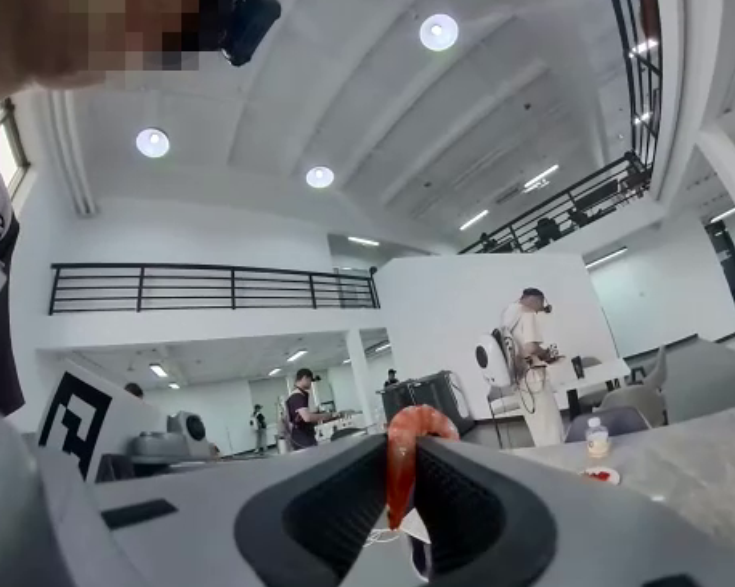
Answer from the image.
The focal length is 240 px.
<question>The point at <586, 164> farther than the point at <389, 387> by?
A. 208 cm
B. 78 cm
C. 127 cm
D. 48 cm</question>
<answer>B.</answer>
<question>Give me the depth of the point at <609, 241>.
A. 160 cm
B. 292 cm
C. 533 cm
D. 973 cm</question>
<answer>B.</answer>
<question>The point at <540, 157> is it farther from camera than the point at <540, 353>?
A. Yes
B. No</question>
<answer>A.</answer>
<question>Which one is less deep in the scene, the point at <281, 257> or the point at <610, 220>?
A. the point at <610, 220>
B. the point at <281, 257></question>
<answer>A.</answer>
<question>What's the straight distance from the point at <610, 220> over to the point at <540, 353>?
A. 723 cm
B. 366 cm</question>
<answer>B.</answer>
